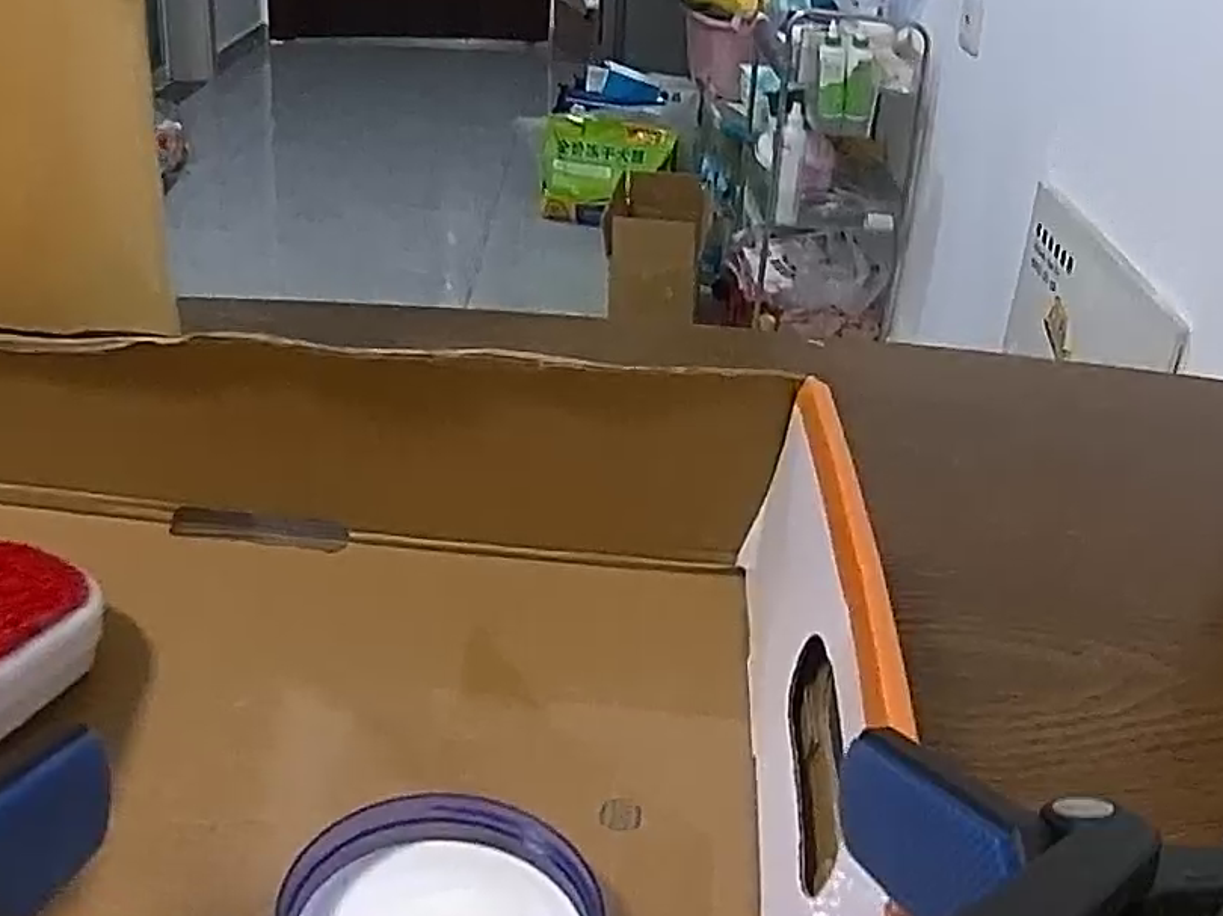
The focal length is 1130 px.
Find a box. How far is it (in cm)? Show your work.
Position in the image: (656, 222)
Edge pixels: (606, 248), (701, 248)
Span in pixels = 701 − 606 = 95 px
True span ≈ 17.2 cm
Depth = focal length × true span / span in pixels = 1130 × 17.2 / 95 = 204.6 cm
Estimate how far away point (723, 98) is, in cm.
221.6
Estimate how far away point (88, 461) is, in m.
0.30
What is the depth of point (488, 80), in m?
3.80
